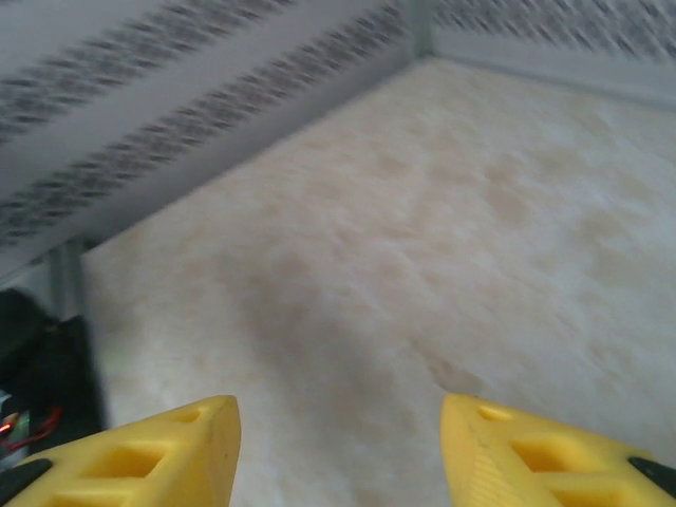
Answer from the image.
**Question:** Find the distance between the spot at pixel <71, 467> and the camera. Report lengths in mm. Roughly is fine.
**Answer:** 64 millimeters

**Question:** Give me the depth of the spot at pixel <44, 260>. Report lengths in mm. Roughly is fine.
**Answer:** 655 millimeters

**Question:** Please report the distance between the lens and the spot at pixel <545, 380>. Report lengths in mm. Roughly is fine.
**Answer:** 318 millimeters

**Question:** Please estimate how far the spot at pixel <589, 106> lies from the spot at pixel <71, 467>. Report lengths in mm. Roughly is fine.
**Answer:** 654 millimeters

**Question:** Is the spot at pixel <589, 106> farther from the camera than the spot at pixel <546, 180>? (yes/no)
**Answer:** Yes

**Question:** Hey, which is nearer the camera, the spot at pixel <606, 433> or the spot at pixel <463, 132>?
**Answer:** The spot at pixel <606, 433>

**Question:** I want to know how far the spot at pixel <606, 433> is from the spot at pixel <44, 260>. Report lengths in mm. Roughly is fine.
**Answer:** 760 millimeters

